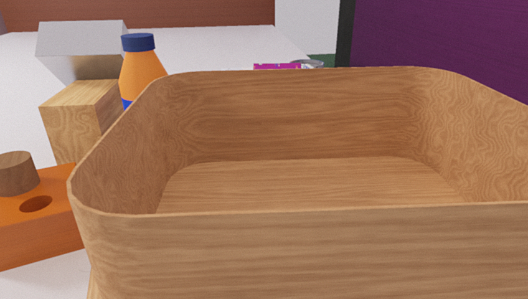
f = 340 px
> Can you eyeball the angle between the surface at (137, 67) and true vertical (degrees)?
23
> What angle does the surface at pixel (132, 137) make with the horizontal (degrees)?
90
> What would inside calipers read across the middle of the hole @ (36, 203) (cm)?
2.2
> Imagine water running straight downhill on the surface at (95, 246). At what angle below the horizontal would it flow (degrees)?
89
